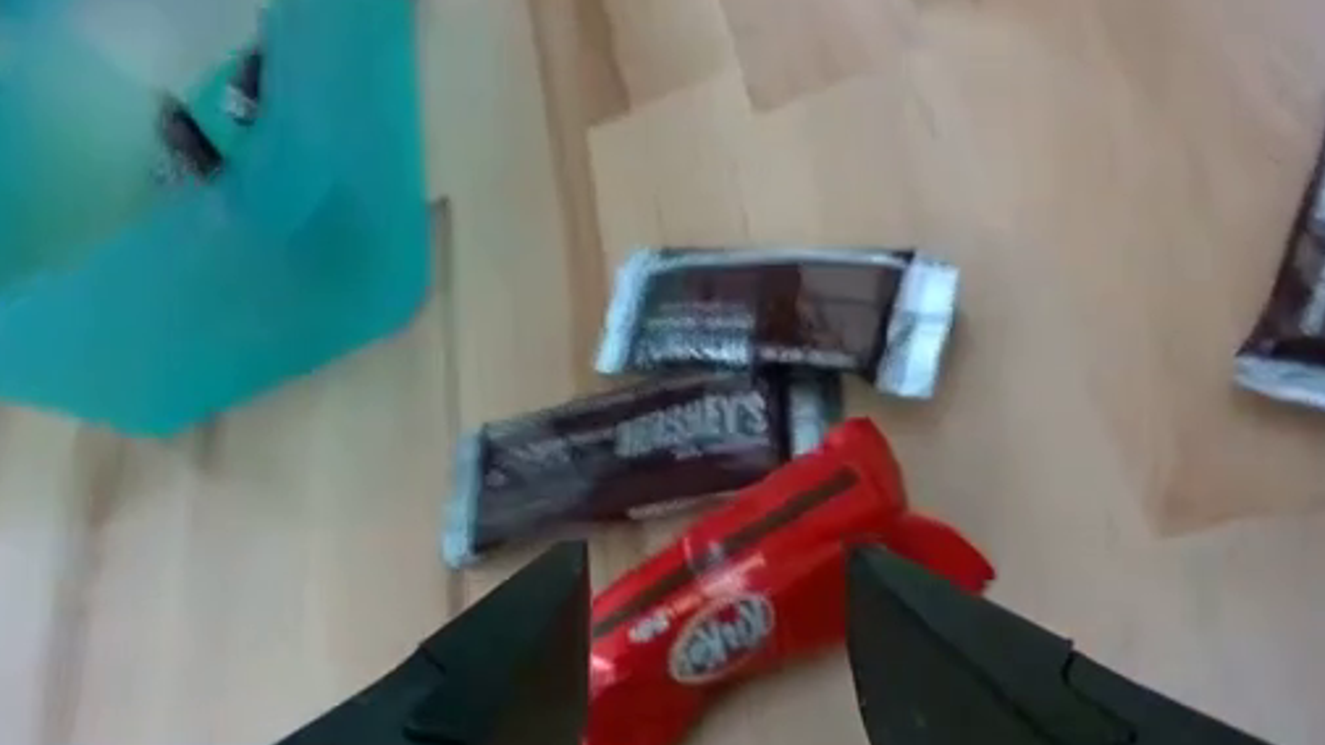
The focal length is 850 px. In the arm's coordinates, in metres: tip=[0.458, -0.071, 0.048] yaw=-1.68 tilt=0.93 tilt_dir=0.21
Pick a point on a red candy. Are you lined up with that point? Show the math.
Red candy: pixel (725, 607)
Going straight down, the gripper lands at: (789, 645)
Offset right in the picture ≈ -0.008 m
Offset up in the picture ≈ 0.006 m
Picture right, in the arm's axes = (cos(yaw), sin(yaw)) = (cos(-1.68), sin(-1.68)) = (-0.109, -0.994)
Picture up, in the arm's axes = (-sin(yaw), cos(yaw)) = (0.994, -0.109)
Move = offset right × picture right + offset up × picture up = -0.008 × (-0.109, -0.994) + 0.006 × (0.994, -0.109) = (0.007, 0.007) m
New position = tip + move = (0.458, -0.071) + (0.007, 0.007) = (0.465, -0.064) m
Length of the move = √(0.007² + 0.007²) = 0.010 m
Lined up (within 0.02 m)? 0.010 < 0.02, so yes
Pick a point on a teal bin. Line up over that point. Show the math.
Teal bin: pixel (119, 295)
Going straight down, the gripper lands at: (789, 645)
Offset right in the picture ≈ -0.134 m
Offset up in the picture ≈ 0.081 m
Picture right, in the arm's axes = (cos(yaw), sin(yaw)) = (cos(-1.68), sin(-1.68)) = (-0.109, -0.994)
Picture up, in the arm's axes = (-sin(yaw), cos(yaw)) = (0.994, -0.109)
Move = offset right × picture right + offset up × picture up = -0.134 × (-0.109, -0.994) + 0.081 × (0.994, -0.109) = (0.095, 0.124) m
New position = tip + move = (0.458, -0.071) + (0.095, 0.124) = (0.553, 0.053) m
Length of the move = √(0.095² + 0.124²) = 0.156 m
Lined up before the move (within 0.02 m)? 0.156 ≥ 0.02, so no
